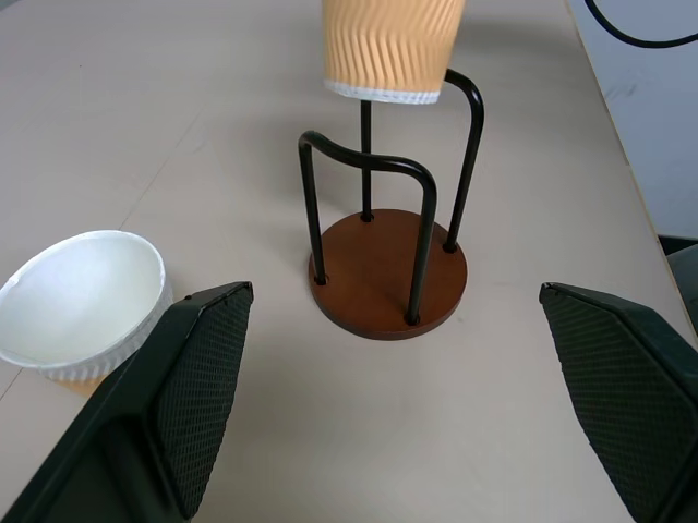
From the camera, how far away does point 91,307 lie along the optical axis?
0.703 ft

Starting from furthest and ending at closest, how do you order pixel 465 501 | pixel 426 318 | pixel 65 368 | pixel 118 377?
pixel 426 318 > pixel 465 501 > pixel 65 368 > pixel 118 377

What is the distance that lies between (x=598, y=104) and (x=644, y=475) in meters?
0.420

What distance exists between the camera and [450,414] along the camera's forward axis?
0.228 m

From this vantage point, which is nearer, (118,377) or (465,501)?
(118,377)

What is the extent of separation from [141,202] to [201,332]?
0.306m

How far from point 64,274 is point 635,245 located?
0.348 metres

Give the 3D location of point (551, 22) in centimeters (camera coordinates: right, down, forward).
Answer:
(23.4, -27.9, 49.3)

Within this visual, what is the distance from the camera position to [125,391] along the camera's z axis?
60mm

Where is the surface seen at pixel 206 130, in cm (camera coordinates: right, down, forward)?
(-13.0, -12.1, 39.3)

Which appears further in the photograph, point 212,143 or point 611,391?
point 212,143

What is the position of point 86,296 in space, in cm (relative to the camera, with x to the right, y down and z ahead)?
(-13.2, 1.7, 21.4)

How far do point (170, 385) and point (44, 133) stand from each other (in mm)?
446

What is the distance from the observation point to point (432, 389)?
237 mm

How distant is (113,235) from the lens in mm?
204

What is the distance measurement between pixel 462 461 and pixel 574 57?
1.423 ft

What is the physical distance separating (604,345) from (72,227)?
35.9 cm

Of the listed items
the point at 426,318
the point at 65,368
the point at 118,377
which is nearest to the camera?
the point at 118,377

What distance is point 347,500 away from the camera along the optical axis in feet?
0.664

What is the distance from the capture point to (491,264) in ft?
0.938

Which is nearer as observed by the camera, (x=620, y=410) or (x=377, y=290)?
(x=620, y=410)

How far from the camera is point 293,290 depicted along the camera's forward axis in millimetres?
282

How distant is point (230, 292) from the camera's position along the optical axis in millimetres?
93
